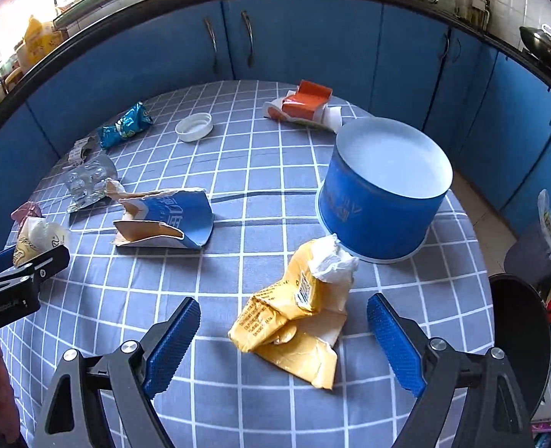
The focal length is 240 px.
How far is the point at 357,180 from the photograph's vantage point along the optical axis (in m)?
0.104

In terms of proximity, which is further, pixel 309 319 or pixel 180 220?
pixel 180 220

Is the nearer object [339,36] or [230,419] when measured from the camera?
[230,419]

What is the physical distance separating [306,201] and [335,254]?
74mm

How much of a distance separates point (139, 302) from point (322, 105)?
0.204 metres

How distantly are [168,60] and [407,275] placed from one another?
1.392 feet

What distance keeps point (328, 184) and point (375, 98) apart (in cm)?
58.6

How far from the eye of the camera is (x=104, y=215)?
0.171m

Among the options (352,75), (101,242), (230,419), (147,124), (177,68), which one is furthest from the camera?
(352,75)

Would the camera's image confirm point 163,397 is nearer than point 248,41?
Yes

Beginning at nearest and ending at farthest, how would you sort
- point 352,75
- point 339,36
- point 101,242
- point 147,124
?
point 101,242
point 147,124
point 339,36
point 352,75

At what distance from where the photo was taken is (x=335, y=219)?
5.28 inches

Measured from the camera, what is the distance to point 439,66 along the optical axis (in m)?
0.517

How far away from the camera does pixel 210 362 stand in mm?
105

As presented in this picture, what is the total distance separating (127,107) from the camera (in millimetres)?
307

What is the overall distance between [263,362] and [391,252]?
0.306ft

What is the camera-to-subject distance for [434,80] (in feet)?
1.853

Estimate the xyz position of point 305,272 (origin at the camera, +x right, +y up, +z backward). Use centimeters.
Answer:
(1.3, -2.1, -10.3)

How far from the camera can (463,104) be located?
730 mm

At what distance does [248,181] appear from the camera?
174 mm

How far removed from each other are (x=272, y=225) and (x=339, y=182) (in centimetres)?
5.3

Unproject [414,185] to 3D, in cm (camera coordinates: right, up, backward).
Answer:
(6.6, 1.9, -9.7)

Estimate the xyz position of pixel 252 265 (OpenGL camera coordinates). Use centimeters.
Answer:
(-1.4, -2.4, -13.6)
